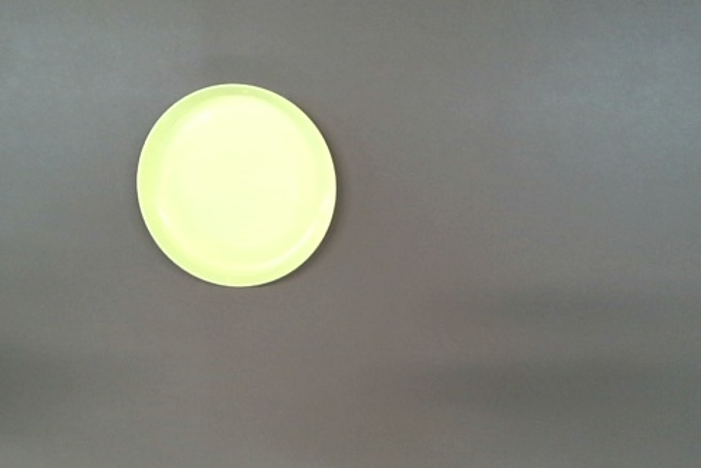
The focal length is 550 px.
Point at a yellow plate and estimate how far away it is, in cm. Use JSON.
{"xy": [234, 176], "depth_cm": 50.9}
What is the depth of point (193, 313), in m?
0.548
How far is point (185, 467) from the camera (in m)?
0.590
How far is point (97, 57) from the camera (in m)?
0.492
